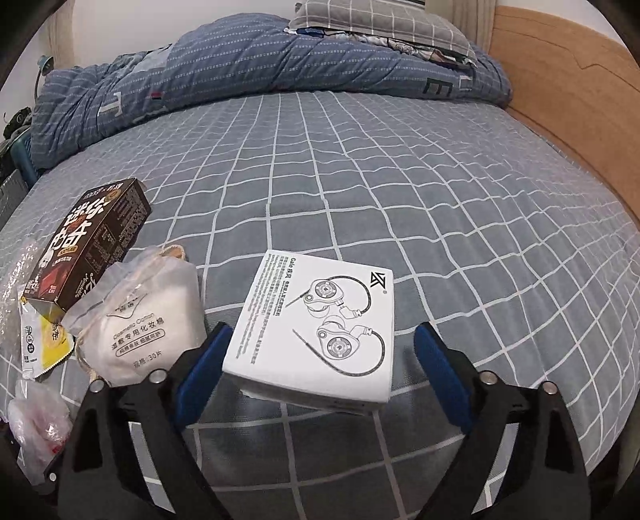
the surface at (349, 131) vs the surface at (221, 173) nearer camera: the surface at (221, 173)
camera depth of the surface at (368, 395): 0.086 m
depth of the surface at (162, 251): 0.158 m
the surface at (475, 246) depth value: 0.192 m
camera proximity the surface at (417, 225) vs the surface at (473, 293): the surface at (473, 293)
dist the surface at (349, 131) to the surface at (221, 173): 0.221 m
